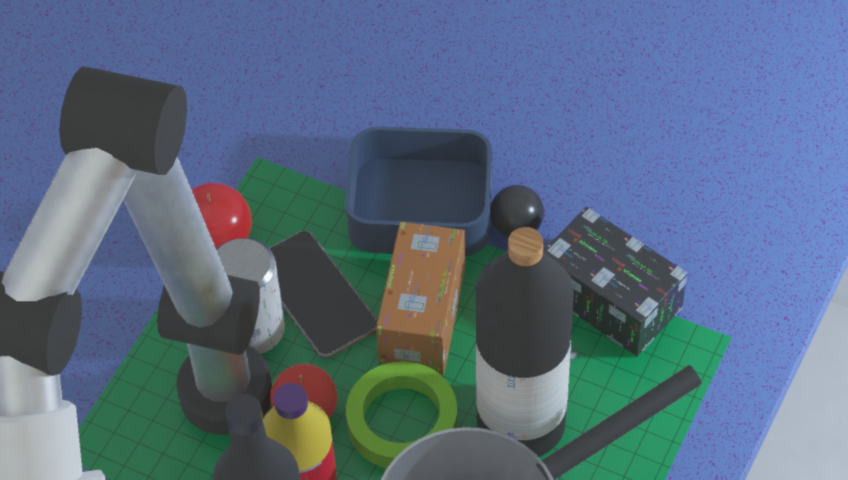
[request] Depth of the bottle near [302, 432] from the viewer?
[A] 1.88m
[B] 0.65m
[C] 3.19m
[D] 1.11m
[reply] A
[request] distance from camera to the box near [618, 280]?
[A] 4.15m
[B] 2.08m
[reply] B
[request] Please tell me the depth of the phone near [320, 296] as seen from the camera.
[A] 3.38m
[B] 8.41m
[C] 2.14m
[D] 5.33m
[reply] C
